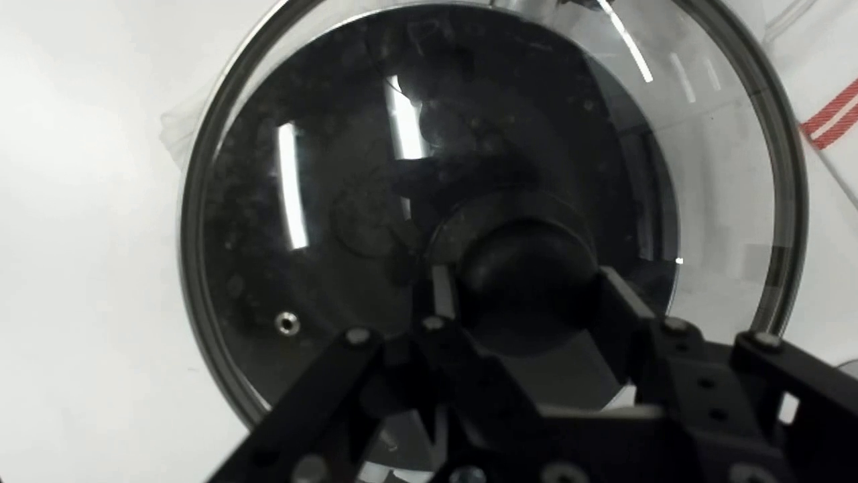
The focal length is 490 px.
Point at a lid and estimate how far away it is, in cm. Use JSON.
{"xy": [424, 125], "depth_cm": 20.3}
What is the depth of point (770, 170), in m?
0.210
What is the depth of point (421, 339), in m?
0.120
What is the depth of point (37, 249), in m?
0.364
